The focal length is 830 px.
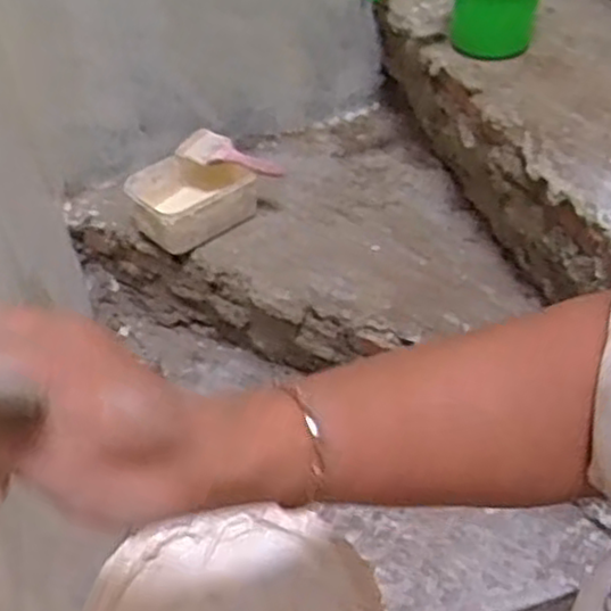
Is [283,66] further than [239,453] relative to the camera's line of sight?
Yes

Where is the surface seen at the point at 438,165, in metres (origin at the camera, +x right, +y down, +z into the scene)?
(0.212, -0.223, 1.315)

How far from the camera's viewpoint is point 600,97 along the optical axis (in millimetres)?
1083

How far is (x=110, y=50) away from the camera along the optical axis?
1.239m

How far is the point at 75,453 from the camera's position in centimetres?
27.9

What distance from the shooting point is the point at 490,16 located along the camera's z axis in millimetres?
1146

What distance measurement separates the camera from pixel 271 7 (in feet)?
4.251

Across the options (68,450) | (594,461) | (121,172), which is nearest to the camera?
(68,450)

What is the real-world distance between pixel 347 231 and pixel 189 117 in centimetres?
33.4

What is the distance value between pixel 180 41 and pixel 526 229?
1.973 ft

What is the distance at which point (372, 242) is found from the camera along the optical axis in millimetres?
1236

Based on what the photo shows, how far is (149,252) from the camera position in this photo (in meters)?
1.296

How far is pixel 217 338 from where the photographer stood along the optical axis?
4.364 feet

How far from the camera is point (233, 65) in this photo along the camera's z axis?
4.371 feet

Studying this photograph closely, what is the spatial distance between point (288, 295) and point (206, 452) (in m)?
0.882

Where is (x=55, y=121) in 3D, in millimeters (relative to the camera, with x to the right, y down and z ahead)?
(-374, -276, 1236)

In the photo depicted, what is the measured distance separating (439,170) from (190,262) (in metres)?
0.418

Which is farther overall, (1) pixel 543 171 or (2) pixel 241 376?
(2) pixel 241 376

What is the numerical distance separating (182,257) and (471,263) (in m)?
0.434

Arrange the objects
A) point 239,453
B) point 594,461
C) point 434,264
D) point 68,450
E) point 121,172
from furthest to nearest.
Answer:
1. point 121,172
2. point 434,264
3. point 594,461
4. point 239,453
5. point 68,450

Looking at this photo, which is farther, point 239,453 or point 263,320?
point 263,320

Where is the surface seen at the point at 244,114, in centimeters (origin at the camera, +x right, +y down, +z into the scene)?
(-10.3, -32.0, 138.5)

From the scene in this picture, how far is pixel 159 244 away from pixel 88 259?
19.0cm
